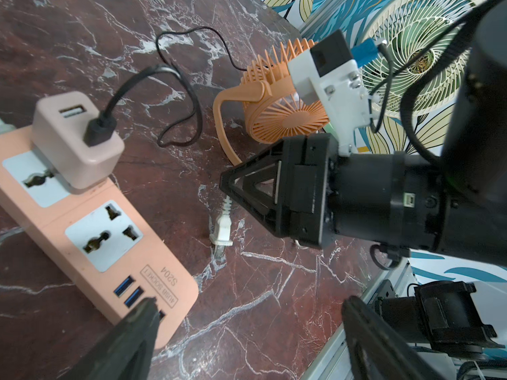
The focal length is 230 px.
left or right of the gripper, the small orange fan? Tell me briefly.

right

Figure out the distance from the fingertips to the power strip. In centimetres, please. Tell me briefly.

About 11.5 centimetres straight-line.

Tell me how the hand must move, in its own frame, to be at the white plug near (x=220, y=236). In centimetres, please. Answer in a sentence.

Move the gripper 2.8 centimetres left, 5.8 centimetres down and 10.9 centimetres forward.

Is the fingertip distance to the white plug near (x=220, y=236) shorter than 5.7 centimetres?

no

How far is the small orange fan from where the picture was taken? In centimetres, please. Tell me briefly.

Roughly 28.2 centimetres from the viewpoint.

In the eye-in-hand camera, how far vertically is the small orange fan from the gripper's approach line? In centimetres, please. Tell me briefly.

2.5 centimetres up in the tool frame.

